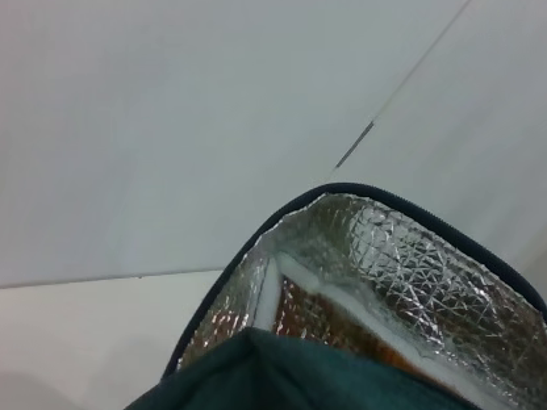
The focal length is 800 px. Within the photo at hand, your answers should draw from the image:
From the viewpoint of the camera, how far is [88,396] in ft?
1.331

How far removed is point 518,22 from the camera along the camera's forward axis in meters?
0.623

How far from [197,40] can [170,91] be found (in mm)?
30

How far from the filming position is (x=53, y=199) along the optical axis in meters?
0.401

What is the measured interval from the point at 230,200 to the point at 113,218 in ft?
0.320

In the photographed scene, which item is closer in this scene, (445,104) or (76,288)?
(76,288)

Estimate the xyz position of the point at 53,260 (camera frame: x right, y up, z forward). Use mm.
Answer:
(-120, -31, 441)

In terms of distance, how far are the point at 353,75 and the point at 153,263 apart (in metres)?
0.176

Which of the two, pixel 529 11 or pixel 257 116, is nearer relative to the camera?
pixel 257 116

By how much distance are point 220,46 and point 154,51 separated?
0.041 meters

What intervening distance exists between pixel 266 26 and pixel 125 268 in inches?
7.13

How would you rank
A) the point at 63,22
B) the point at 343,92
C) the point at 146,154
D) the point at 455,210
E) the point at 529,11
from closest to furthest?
the point at 63,22 → the point at 146,154 → the point at 343,92 → the point at 529,11 → the point at 455,210

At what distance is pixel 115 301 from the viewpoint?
1.592 feet

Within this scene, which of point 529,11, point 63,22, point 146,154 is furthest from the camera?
point 529,11

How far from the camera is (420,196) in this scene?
783 mm

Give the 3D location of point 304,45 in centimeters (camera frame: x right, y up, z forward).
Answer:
(1.7, 8.8, 44.8)

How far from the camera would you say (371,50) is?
503 millimetres

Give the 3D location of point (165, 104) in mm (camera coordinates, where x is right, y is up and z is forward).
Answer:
(-54, 50, 404)

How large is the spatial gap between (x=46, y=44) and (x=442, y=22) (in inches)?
11.79

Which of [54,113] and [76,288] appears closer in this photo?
[54,113]

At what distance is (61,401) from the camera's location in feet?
1.280

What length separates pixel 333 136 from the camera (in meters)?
0.557

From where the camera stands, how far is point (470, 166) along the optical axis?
0.819 metres
